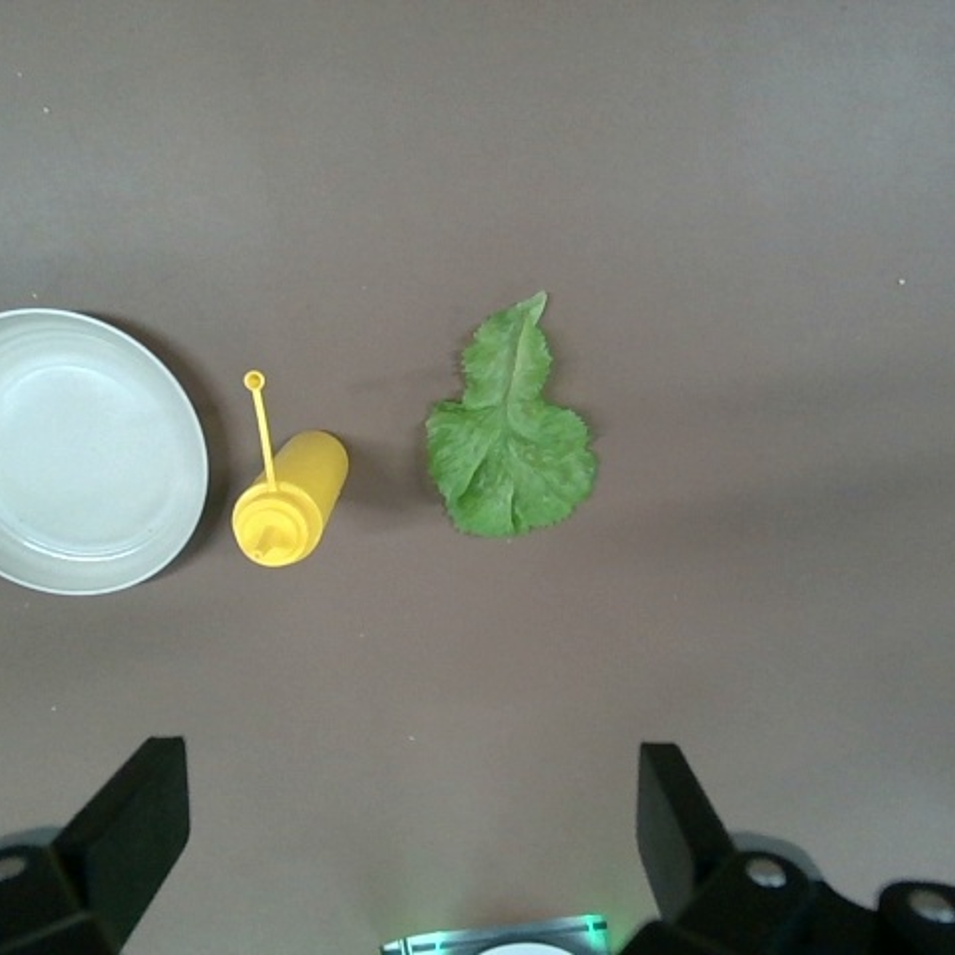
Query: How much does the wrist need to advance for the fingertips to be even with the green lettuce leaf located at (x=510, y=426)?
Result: 36.7 cm
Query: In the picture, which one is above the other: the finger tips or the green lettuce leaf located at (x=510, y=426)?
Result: the green lettuce leaf located at (x=510, y=426)
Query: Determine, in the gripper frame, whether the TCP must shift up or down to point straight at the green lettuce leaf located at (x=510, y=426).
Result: up
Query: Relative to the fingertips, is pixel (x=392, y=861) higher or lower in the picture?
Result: lower
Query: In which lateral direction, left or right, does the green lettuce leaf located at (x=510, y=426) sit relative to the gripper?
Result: right
